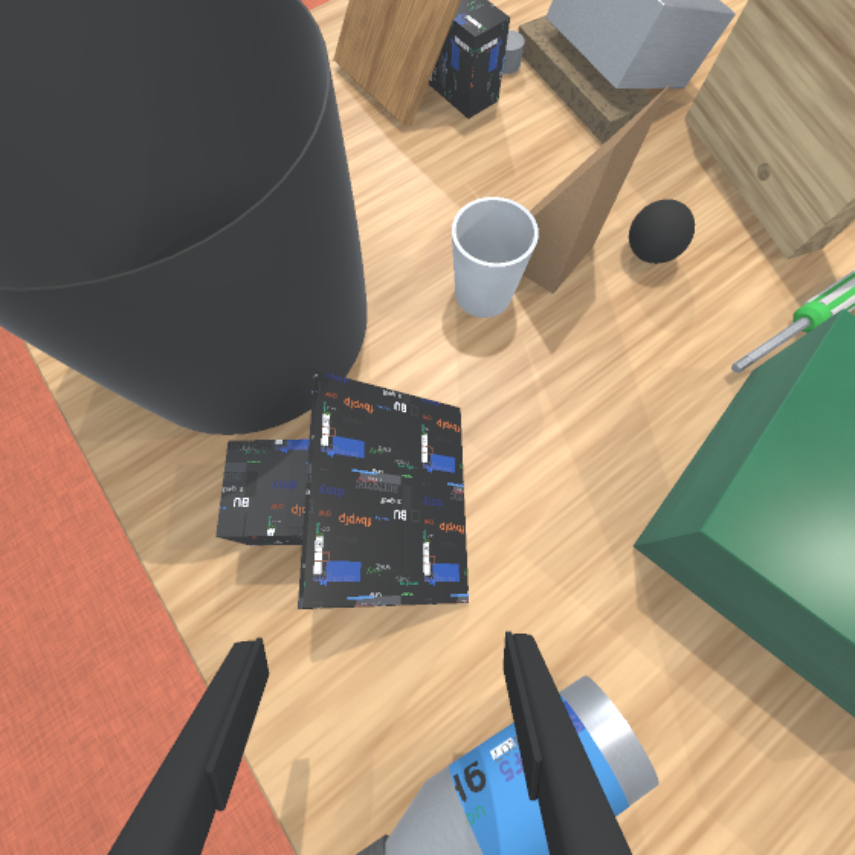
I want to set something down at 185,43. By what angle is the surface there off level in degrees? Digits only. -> 89
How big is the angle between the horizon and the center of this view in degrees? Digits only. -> 71
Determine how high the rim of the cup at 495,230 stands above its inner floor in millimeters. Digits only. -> 54
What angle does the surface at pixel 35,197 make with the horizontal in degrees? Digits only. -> 88
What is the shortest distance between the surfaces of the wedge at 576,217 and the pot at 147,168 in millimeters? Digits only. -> 88
